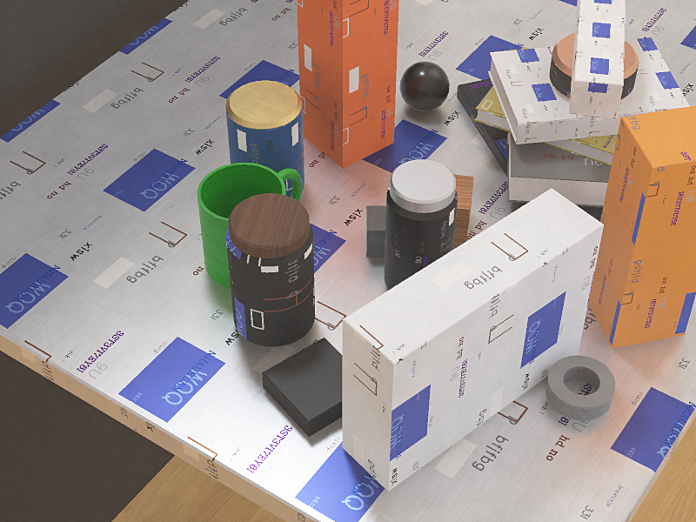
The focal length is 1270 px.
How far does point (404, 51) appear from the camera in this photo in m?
1.469

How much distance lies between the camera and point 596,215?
1.250 metres

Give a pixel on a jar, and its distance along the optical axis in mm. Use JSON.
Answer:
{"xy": [271, 269], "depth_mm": 1072}

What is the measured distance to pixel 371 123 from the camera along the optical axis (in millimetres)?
1309

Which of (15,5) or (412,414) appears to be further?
(15,5)

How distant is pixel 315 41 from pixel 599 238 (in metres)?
0.375

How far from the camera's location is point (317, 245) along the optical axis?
4.077 ft

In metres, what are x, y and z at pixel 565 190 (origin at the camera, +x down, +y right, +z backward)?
(-0.069, 0.214, -1.249)

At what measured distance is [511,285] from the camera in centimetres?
98.1

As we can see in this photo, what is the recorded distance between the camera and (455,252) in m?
1.006

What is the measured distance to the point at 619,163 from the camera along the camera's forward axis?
3.473ft

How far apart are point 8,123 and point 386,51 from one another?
0.459 m

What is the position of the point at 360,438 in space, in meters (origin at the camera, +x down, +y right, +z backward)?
(0.145, 0.010, -1.033)

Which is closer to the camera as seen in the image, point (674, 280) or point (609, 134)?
point (674, 280)

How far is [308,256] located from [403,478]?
8.05 inches

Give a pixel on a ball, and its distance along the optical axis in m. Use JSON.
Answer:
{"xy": [424, 86], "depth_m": 1.352}

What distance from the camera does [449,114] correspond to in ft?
4.552

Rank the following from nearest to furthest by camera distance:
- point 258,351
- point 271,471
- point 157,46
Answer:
point 271,471
point 258,351
point 157,46

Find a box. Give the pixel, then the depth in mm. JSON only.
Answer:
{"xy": [648, 230], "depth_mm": 1047}

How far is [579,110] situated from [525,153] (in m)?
0.098
